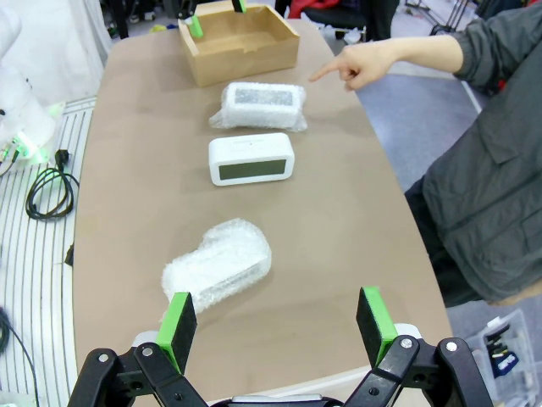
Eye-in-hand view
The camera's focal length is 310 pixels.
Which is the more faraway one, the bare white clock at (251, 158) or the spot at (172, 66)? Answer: spot at (172, 66)
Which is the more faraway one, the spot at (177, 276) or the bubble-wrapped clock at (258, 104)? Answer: bubble-wrapped clock at (258, 104)
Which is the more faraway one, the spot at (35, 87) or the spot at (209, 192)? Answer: spot at (35, 87)
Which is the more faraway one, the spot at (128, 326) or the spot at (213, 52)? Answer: spot at (213, 52)
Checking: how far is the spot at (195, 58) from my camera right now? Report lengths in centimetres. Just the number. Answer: 56.3
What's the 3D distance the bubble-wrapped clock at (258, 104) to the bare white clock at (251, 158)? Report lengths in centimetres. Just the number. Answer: 13.6
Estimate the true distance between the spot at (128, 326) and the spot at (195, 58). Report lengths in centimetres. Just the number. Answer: 51.1
